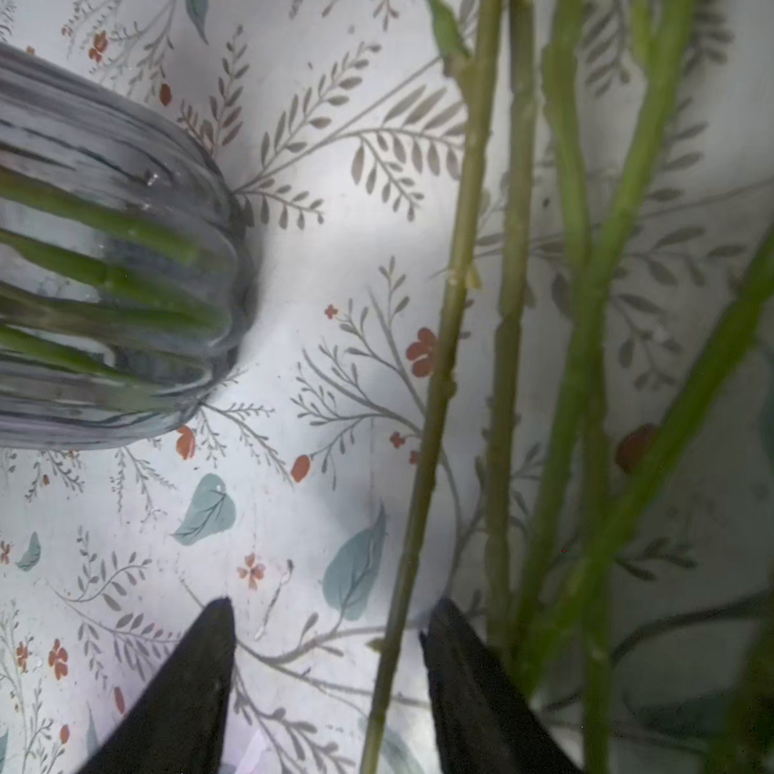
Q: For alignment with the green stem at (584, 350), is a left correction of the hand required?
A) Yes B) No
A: B
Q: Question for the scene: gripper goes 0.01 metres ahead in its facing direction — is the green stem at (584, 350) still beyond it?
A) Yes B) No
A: A
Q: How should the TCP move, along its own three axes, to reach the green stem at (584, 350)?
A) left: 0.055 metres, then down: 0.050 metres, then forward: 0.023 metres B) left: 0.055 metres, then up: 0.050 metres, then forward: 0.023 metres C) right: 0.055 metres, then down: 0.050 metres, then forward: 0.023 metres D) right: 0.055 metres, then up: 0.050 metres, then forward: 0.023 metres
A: D
